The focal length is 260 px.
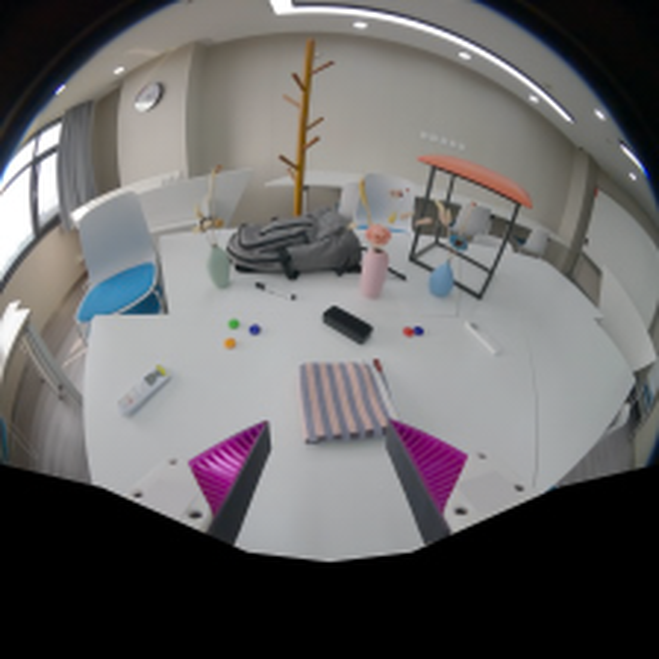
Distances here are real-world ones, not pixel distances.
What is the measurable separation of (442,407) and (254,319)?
527mm

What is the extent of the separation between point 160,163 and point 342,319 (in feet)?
8.658

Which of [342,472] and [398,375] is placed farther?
[398,375]

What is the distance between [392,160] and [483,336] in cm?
247.5

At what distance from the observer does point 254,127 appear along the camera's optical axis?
76.15 inches

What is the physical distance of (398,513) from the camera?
0.350 metres

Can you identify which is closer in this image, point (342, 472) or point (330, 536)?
point (330, 536)

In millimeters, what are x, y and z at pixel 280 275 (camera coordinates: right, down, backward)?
(-167, -182, -856)

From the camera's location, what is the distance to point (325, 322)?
67.9cm

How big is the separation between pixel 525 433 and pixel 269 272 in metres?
0.925

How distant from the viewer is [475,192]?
246.0cm

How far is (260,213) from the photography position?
8.819 ft

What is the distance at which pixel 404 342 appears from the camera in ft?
2.179

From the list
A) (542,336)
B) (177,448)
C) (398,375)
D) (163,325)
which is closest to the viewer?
(177,448)

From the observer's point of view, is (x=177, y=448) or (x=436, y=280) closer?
(x=177, y=448)

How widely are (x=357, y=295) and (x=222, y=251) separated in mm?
441

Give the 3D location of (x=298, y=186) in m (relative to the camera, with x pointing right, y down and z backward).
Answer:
(-0.161, -0.728, -1.175)

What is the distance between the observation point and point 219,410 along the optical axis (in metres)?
0.474

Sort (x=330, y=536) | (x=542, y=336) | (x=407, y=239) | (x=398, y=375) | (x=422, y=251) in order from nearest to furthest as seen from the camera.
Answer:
(x=330, y=536), (x=398, y=375), (x=542, y=336), (x=422, y=251), (x=407, y=239)

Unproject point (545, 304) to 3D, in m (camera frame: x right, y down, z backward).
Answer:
(1.088, -0.121, -0.942)

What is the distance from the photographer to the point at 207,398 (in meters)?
0.489

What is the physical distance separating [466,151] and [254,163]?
2.399 m

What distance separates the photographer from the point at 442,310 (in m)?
0.789
